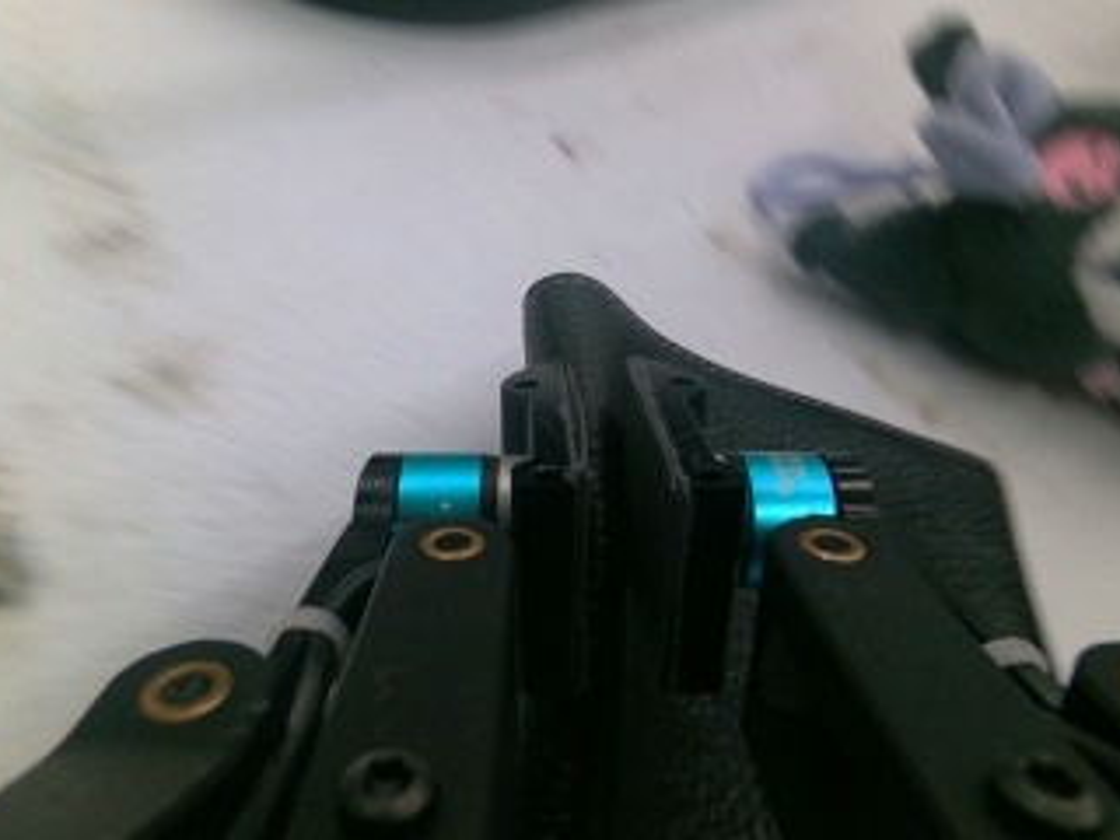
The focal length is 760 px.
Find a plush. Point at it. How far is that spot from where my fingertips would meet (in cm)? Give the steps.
Where the fingertips would meet: pixel (593, 470), depth ≈ 11.4 cm
Plush: pixel (1051, 246), depth ≈ 17.4 cm
Forward = object depth - fingertip depth = 17.4 - 11.4 = 6.0 cm
Right of the fingertips ≈ 11.1 cm
Down from the fingertips ≈ -4.7 cm
Total distance = √(forward² + right² + down²) = √(6.0² + 11.1² + (-4.7)²) = 13.5 cm
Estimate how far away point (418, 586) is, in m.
0.068
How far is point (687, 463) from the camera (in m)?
0.086
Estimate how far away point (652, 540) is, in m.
0.091
